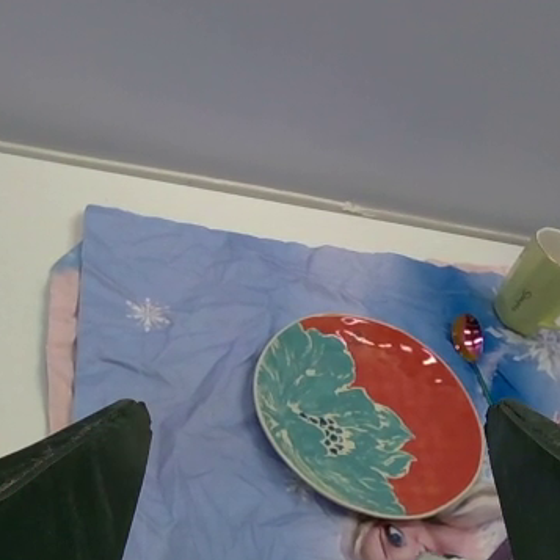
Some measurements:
<question>For a person standing where the camera is and facing the same way, which hand, left or right, is farther from the spoon at (468, 336)?</question>
<answer>left</answer>
<question>A crop window starts centred on the image; to bring it closer to the spoon at (468, 336), should it slide left or right?</question>
<answer>right</answer>
